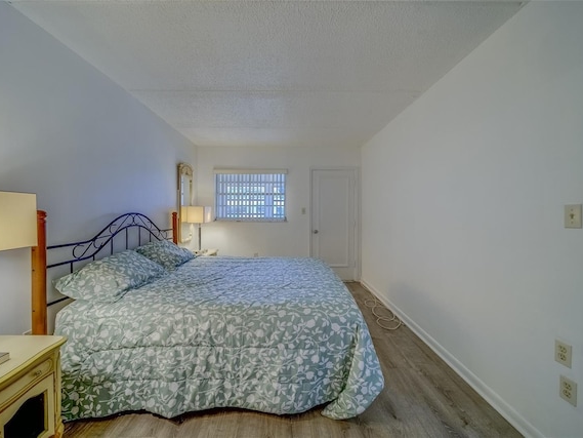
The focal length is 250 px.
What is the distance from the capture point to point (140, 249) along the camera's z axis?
2.51 metres

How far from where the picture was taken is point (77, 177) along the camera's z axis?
6.36 feet

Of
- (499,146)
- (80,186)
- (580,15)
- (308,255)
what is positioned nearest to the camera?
(580,15)

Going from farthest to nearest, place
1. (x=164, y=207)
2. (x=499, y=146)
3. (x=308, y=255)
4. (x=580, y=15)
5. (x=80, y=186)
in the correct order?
1. (x=308, y=255)
2. (x=164, y=207)
3. (x=80, y=186)
4. (x=499, y=146)
5. (x=580, y=15)

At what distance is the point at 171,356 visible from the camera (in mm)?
1525

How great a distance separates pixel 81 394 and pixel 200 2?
2.43m

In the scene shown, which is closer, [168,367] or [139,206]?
[168,367]

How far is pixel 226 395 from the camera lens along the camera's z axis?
5.09 feet

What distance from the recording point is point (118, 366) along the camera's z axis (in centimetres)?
153

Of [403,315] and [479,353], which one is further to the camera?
[403,315]

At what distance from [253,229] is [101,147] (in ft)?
8.87

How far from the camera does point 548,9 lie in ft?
4.25

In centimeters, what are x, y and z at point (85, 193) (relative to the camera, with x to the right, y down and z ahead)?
(-162, -20, 202)

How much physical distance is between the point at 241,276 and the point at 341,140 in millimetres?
2855

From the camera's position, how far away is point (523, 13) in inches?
56.6

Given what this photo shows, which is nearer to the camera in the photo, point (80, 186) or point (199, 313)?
point (199, 313)

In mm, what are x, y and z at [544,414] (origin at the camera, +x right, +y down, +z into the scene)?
(1364, 1052, 1305)

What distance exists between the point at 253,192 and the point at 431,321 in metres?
3.40

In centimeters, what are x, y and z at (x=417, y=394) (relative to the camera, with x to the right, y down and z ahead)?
(89, 123, 174)

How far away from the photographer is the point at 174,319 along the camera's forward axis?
1551 millimetres

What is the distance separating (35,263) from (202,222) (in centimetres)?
224

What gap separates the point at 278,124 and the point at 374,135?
154 cm

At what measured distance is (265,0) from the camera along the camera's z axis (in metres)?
1.45
